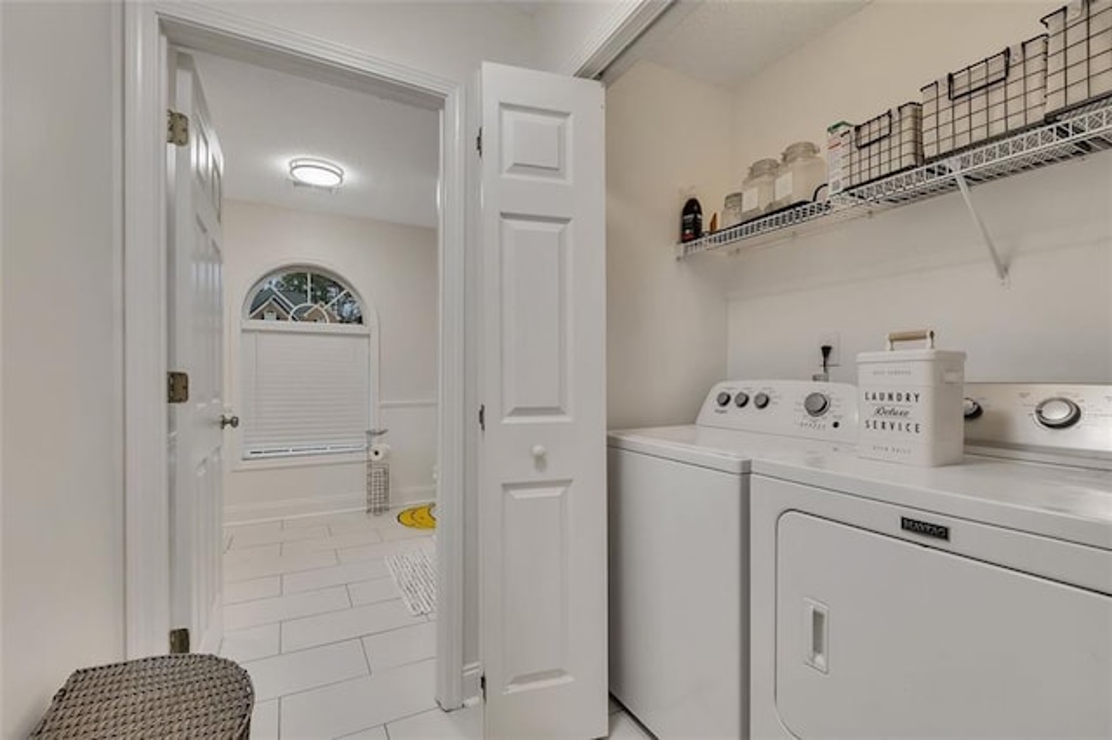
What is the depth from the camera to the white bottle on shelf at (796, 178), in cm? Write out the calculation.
Opposite edges: (800, 141), (800, 203)
True size across the view ≈ 22.0 cm
Apparent size = 203 - 141 = 62 px
Focal length ≈ 490 px
Distance = focal length × true size / apparent size = 490 × 22.0 / 62 = 173.9 cm
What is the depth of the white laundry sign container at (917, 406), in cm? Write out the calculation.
Opposite edges: (912, 330), (912, 465)
True size across the view ≈ 29.3 cm
Apparent size = 465 - 330 = 135 px
Distance = focal length × true size / apparent size = 490 × 29.3 / 135 = 106.3 cm
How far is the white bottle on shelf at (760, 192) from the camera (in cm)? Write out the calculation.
Opposite edges: (763, 158), (754, 218)
True size across the view ≈ 22.6 cm
Apparent size = √((763 - 754)² + (218 - 158)²) = 61 px
Distance = focal length × true size / apparent size = 490 × 22.6 / 61 = 181.5 cm
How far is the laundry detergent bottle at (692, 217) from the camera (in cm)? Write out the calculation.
Opposite edges: (691, 197), (691, 241)
True size across the view ≈ 18.6 cm
Apparent size = 241 - 197 = 44 px
Distance = focal length × true size / apparent size = 490 × 18.6 / 44 = 207.1 cm
